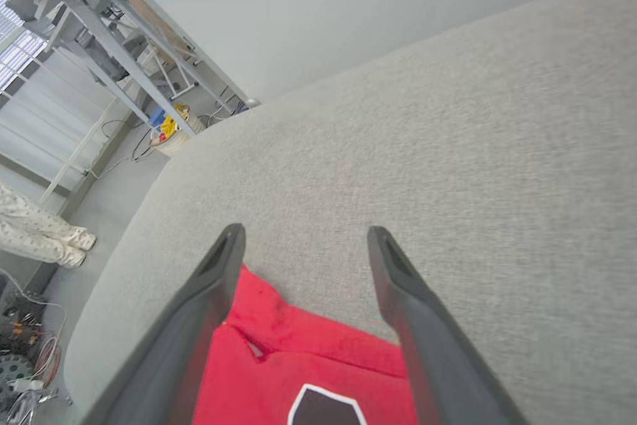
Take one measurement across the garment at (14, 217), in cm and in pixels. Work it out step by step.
Actual span: about 31.7 cm
Opposite edges: (2, 248), (24, 196)
Span in pixels = sqrt((24 - 2)^2 + (248 - 196)^2) = 56 px
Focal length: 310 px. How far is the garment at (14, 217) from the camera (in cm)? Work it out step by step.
Distance = focal length * actual span / span in pixels = 310 * 31.7 / 56 = 175.5 cm
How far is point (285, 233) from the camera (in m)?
0.279
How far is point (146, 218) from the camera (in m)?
0.532
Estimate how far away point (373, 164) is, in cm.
25.6
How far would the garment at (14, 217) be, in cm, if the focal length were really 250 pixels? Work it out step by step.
Distance = focal length * actual span / span in pixels = 250 * 31.7 / 56 = 141.5 cm
